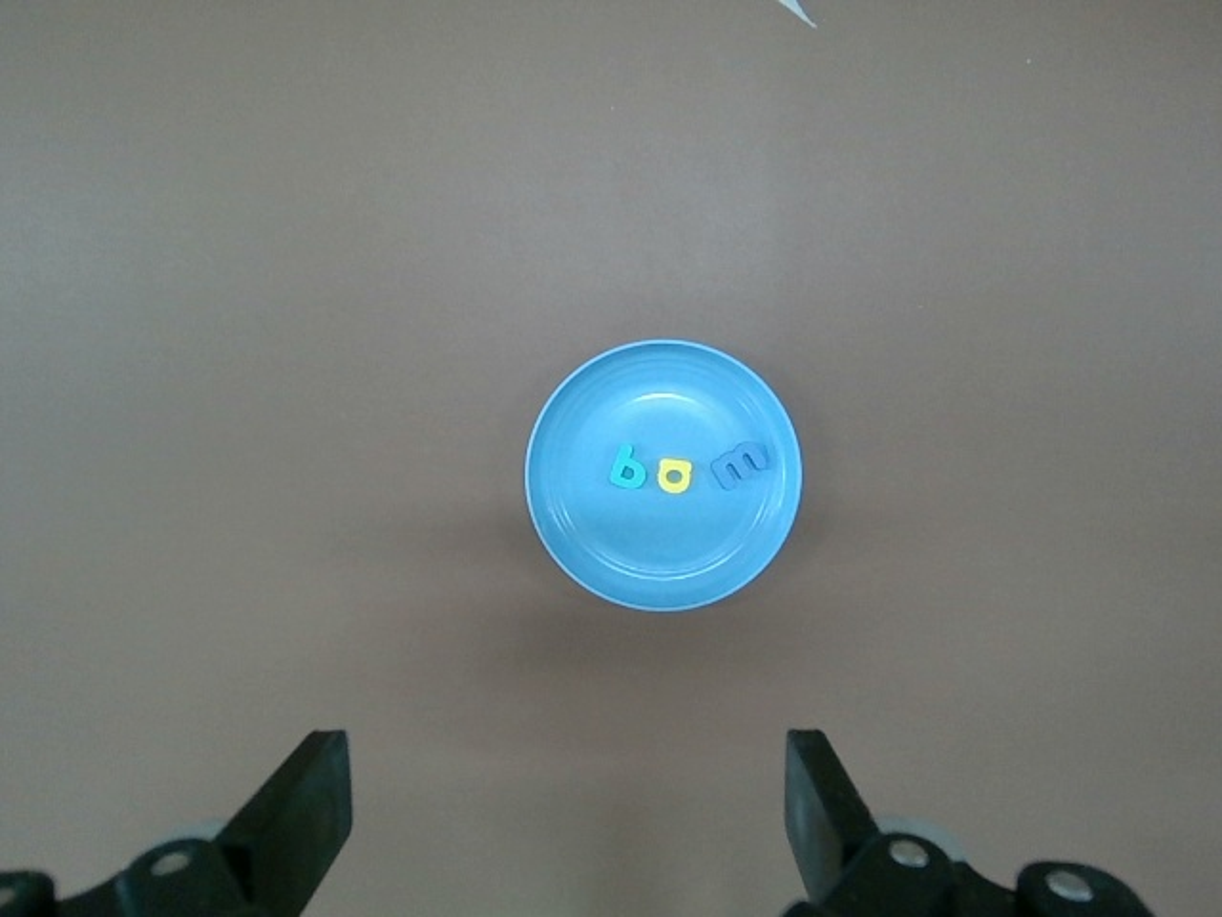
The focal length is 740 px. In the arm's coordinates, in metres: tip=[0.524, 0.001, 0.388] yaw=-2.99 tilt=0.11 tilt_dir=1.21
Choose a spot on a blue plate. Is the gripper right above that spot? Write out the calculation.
Blue plate: pixel (663, 459)
Where the gripper would land: (631, 455)
Gap right in the picture ≈ 0.023 m
Gap up in the picture ≈ -0.003 m
Picture right, in the arm's axes = (cos(yaw), sin(yaw)) = (cos(-2.99), sin(-2.99)) = (-0.989, -0.151)
Picture up, in the arm's axes = (-sin(yaw), cos(yaw)) = (0.151, -0.989)
Move = gap right × picture right + gap up × picture up = 0.023 × (-0.989, -0.151) + (-0.003) × (0.151, -0.989) = (-0.023, -0.001) m
Target = tip + move = (0.524, 0.001) + (-0.023, -0.001) = (0.501, 0.000) m
Length of the move = √((-0.023)² + (-0.001)²) = 0.023 m
Lined up (within 0.02 m)? 0.023 ≥ 0.02, so no
